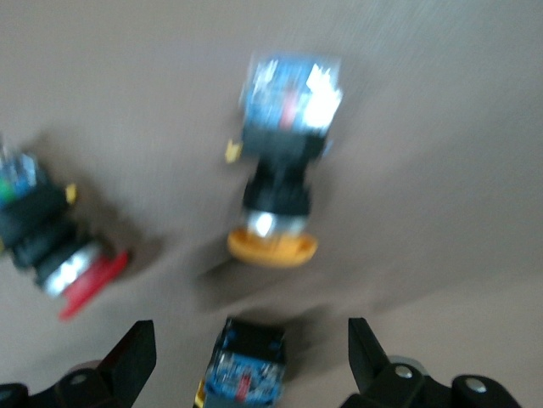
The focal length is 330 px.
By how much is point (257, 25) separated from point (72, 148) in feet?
0.344

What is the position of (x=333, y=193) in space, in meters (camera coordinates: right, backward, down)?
(0.029, -0.159, -0.006)

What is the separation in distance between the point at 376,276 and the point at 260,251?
7.0 cm

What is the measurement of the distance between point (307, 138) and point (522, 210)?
0.382ft

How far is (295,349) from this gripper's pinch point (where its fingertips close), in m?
0.035

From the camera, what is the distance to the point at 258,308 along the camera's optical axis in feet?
0.576

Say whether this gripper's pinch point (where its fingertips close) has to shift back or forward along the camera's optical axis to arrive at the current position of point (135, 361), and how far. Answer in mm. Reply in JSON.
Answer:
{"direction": "back", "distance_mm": 36}

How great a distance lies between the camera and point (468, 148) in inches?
5.96

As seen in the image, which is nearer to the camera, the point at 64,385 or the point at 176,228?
the point at 64,385

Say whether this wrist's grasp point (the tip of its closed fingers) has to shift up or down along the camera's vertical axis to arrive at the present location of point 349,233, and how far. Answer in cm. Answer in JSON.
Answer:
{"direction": "up", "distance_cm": 4.6}

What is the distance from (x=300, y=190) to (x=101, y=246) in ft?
0.332

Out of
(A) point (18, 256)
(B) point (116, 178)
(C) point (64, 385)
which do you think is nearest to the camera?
(C) point (64, 385)

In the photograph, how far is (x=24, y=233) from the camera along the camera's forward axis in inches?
5.39

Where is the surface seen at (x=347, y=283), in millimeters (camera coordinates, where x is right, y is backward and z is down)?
(38, -170, 40)

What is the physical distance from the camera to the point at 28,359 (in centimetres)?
18.8

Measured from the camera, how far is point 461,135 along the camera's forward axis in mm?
150

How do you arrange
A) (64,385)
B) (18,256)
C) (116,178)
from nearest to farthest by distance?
(64,385), (18,256), (116,178)

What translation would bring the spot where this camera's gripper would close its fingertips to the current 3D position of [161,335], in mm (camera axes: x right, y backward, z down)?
(-51, -17, 12)

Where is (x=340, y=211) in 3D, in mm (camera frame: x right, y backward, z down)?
(33, -161, 3)

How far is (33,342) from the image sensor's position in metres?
0.185

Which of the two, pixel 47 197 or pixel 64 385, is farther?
pixel 47 197

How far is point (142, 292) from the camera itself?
17.5cm

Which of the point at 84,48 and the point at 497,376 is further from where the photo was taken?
the point at 497,376

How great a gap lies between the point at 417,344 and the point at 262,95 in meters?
0.153

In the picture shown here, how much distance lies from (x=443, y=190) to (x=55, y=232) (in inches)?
7.07

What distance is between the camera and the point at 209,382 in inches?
6.02

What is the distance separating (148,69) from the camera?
0.486 ft
